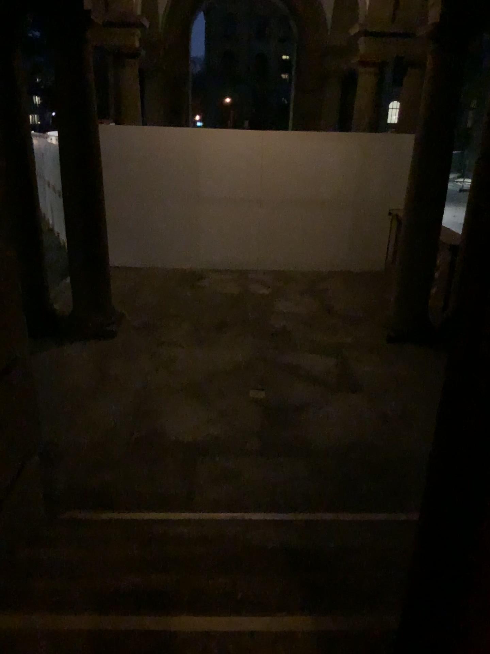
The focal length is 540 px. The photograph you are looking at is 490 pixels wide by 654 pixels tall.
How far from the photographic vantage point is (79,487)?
3.46 m

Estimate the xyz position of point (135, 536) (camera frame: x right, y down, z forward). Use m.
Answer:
(-0.54, 1.08, 2.70)

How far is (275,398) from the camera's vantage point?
187 inches

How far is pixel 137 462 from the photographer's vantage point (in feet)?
12.5

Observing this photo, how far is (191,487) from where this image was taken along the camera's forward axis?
3543mm

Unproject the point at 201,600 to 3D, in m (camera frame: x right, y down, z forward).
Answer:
(-0.15, 1.00, 1.92)

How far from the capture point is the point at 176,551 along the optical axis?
2.47 metres

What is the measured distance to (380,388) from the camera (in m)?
4.95

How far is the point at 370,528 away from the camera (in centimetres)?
294

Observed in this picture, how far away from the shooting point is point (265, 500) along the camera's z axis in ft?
11.2

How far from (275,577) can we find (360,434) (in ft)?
7.25

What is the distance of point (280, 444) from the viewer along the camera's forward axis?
13.4 feet

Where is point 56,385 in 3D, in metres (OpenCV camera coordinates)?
(-1.68, 0.59, 4.84)

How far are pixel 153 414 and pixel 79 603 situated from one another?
2.55 meters
